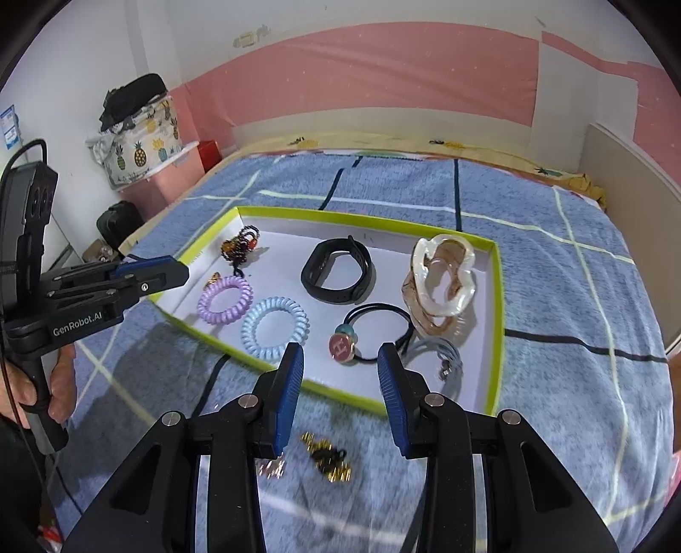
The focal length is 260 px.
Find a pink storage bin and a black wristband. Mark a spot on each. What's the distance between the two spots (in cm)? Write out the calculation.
Pink storage bin: pixel (181, 171), depth: about 111.5 cm
Black wristband: pixel (320, 256), depth: about 22.2 cm
Gap in the image plane: about 101.0 cm
Depth gap = 111.5 - 22.2 = 89.3 cm
Straight-line distance = sqrt(gap in the image plane^2 + depth gap^2) = sqrt(101.0^2 + 89.3^2) = 134.8 cm
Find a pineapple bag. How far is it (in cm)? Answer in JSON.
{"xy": [143, 141], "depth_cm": 86.3}
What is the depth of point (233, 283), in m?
0.228
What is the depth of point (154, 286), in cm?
14.5
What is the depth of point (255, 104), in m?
1.225
